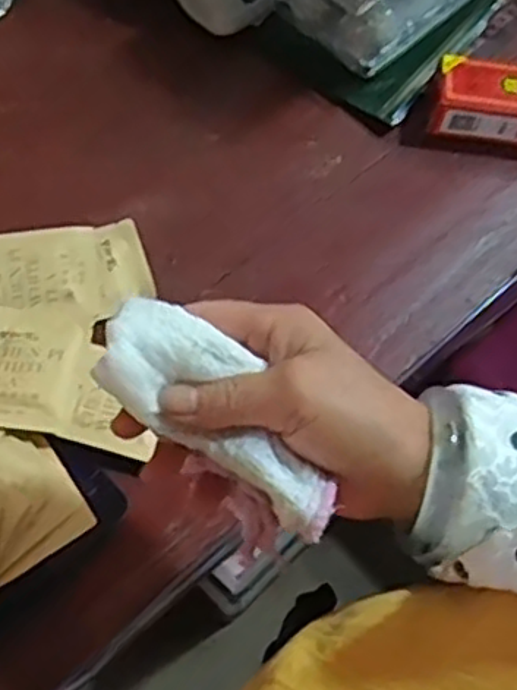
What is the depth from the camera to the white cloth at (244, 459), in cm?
32.2
